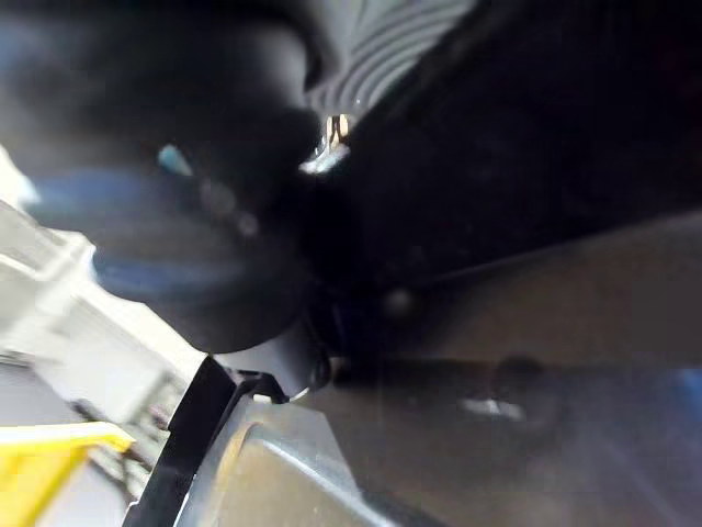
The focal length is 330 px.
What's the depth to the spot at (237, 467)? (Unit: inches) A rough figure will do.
5 inches.
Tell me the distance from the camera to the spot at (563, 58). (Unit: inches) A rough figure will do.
2 inches.
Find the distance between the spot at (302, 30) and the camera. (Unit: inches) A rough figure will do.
2 inches.
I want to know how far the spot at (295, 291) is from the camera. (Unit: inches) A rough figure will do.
3 inches.
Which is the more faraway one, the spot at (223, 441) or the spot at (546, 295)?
The spot at (223, 441).
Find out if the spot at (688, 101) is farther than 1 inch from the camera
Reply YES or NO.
YES.
